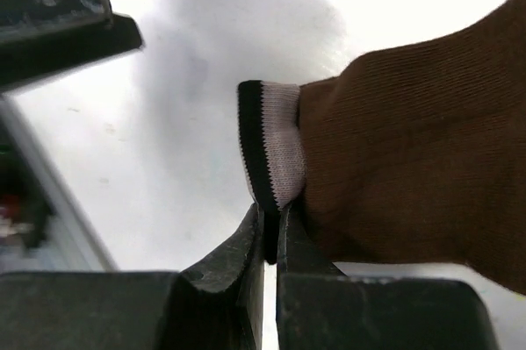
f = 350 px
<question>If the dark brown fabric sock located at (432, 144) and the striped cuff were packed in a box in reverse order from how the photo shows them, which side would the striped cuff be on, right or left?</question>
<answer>right</answer>
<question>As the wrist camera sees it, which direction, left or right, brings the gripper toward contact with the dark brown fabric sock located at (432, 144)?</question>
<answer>right</answer>
